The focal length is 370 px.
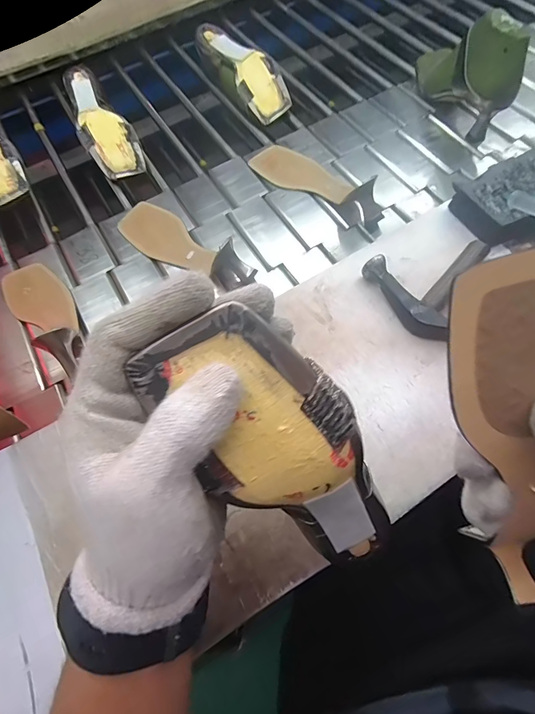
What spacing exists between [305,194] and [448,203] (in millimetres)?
201

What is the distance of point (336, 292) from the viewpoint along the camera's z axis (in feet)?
1.41

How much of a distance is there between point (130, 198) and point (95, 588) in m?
0.90

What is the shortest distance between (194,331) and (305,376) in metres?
0.06

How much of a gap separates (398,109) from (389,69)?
0.12 m

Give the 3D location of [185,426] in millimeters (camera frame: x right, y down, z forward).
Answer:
(-32, 27, 144)

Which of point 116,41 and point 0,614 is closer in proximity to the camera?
point 0,614

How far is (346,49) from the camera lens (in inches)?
29.98

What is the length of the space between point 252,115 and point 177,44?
1.015 ft

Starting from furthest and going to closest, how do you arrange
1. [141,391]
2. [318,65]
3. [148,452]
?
[318,65] > [141,391] > [148,452]

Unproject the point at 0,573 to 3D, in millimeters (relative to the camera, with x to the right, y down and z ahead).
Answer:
(-236, 192, 320)

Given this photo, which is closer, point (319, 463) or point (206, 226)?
point (319, 463)

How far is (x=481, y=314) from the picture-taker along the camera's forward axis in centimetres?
16.5

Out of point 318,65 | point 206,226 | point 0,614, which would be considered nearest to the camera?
point 0,614

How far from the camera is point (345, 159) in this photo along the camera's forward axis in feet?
1.99

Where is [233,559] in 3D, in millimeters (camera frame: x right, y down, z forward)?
(-29, 172, 312)

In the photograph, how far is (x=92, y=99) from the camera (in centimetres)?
61.3

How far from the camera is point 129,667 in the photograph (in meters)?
0.17

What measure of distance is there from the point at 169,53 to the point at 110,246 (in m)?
0.51

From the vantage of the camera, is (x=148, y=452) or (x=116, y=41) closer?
(x=148, y=452)

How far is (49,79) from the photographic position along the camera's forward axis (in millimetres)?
735

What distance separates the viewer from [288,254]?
1.733ft

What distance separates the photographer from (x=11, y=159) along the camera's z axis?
55.2 cm
